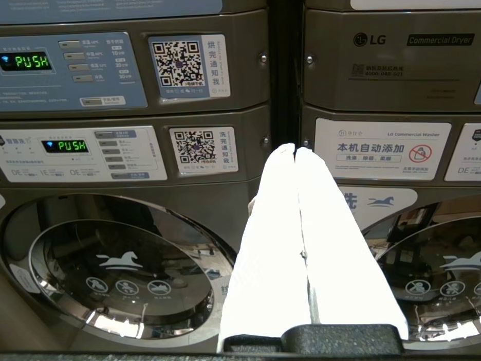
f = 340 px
Someone wants to drag the red prohibition sign to the top button. Do they drag it right or left in the picture?
A. left B. right
-> A. left
Horizontally speaking, does the green display reading PUSH need to move left or right to be in the middle of the image?
A. left B. right
-> B. right
The QR sticker won't move. To reach it, does the top button go up or down in the image?
A. down B. up
-> A. down
I need to know whether the QR sticker is too wide for fingers that open to 24cm. Is it?
A. No B. Yes
-> A. No
In comparison with the green display reading PUSH, is the QR sticker positioned left or right in the photo?
A. right B. left
-> A. right
